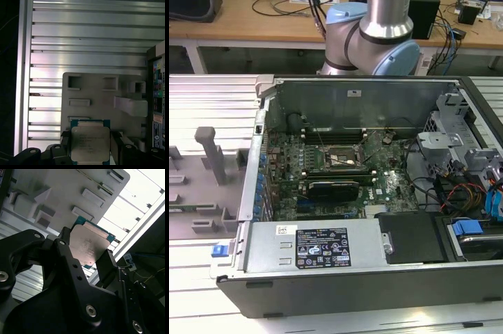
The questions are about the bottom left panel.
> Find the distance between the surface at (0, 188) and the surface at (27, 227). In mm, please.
111mm
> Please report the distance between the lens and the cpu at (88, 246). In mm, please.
146mm
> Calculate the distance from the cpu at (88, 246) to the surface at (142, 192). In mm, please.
264mm
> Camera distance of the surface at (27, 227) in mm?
372mm
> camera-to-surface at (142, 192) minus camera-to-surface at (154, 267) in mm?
-1111mm
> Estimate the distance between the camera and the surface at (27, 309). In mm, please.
57mm
